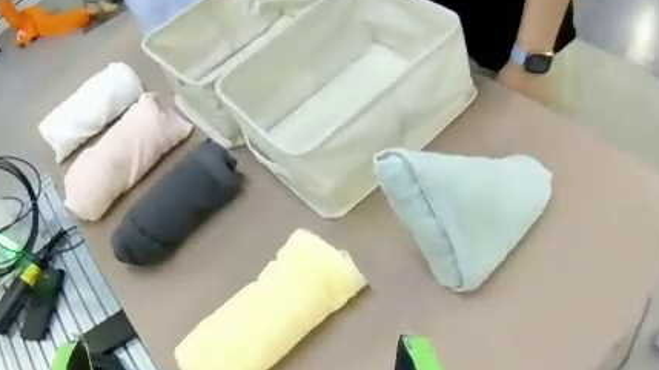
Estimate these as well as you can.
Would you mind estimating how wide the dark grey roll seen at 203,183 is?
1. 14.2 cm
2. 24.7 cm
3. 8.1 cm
3
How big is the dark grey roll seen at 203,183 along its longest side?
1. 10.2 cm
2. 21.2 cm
2
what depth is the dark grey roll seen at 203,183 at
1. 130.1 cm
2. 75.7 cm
2
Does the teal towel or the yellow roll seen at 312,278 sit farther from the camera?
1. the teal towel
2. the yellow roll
2
